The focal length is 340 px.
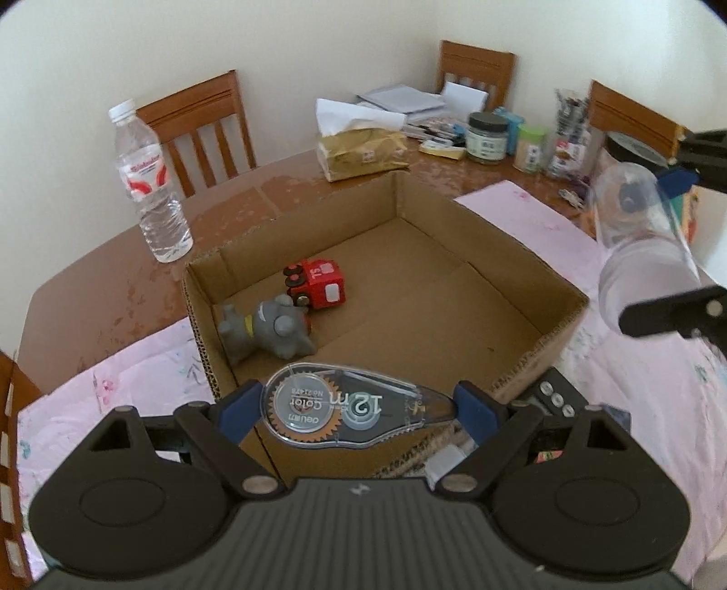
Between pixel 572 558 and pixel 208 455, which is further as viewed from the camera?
pixel 208 455

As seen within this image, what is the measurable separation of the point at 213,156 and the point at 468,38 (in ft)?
3.71

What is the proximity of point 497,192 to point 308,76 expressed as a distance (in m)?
0.99

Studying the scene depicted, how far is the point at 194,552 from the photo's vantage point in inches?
1.49

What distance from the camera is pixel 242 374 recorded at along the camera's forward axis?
264 millimetres

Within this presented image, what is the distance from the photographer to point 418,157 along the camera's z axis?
0.54 metres

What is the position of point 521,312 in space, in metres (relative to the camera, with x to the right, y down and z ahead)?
(0.146, 0.006, 0.280)

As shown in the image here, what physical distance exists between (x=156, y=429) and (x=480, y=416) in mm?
111

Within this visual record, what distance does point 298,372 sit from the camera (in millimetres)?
145

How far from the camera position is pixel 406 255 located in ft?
1.15

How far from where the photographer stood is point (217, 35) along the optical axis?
762 millimetres

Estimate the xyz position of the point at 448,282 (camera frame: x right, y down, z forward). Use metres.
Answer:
(0.084, -0.021, 0.315)

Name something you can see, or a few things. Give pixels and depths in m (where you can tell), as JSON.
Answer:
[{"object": "red toy truck", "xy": [318, 286], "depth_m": 0.286}, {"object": "open cardboard box", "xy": [523, 291], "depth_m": 0.268}, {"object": "water bottle", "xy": [148, 182]}, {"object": "clear correction tape dispenser", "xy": [350, 411]}, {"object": "tissue pack", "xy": [364, 150], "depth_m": 0.469}, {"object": "grey toy animal", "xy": [268, 331], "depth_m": 0.250}]

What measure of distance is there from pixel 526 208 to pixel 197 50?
1.07 m

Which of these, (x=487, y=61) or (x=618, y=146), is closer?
(x=618, y=146)

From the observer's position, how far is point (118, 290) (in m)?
0.38

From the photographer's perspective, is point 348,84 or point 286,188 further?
point 348,84

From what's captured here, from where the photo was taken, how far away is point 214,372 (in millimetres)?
204
